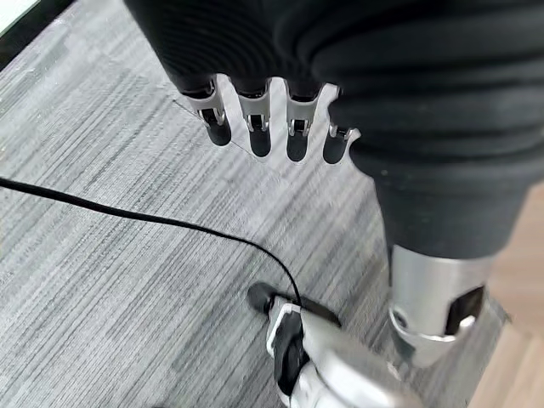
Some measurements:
| estimated depth of pixel (438, 152) (centimeters) | 5.0 |
| pixel (269, 384) depth value (centimeters) | 46.9 |
| pixel (86, 277) camera range (centimeters) | 48.4 |
| nearer of pixel (107, 175) and pixel (518, 239) | pixel (518, 239) |
| pixel (185, 303) z-depth (centimeters) | 48.8 |
| depth to pixel (376, 258) (centimeters) | 52.7 |
